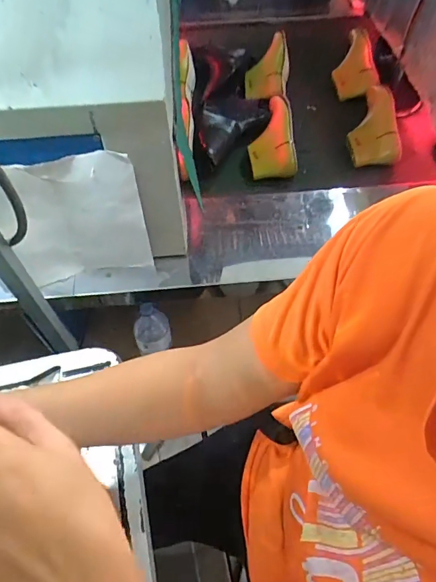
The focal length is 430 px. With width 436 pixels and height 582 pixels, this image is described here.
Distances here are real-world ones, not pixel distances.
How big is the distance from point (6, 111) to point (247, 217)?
49.6 cm

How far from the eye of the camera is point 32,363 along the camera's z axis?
61.6 centimetres

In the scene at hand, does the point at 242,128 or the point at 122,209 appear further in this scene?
the point at 242,128

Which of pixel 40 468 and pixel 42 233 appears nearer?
pixel 40 468

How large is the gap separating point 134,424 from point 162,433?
1.15 inches

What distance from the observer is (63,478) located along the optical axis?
209mm

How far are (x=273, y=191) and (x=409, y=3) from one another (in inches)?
24.39

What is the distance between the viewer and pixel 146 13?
0.536 meters

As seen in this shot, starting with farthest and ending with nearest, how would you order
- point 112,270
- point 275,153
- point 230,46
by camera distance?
1. point 230,46
2. point 275,153
3. point 112,270

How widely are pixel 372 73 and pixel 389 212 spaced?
0.990 meters

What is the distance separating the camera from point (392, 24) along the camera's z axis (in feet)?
3.678

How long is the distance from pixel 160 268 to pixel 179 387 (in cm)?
48.3

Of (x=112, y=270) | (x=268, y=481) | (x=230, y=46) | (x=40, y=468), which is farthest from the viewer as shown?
(x=230, y=46)

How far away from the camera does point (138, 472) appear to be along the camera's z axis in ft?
1.765

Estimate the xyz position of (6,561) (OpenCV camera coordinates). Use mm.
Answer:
(-89, 114, 182)

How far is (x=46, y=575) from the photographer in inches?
7.42

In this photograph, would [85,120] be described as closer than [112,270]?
Yes

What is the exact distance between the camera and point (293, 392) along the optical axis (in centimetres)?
39.6

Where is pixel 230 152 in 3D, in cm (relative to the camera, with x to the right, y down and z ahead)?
(3.0, -31.9, 100.2)

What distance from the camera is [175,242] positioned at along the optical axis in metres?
0.853

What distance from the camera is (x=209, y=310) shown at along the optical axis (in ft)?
2.994

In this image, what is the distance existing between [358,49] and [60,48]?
93.4 cm

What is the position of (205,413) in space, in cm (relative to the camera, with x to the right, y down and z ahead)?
(-1.2, 11.8, 41.7)
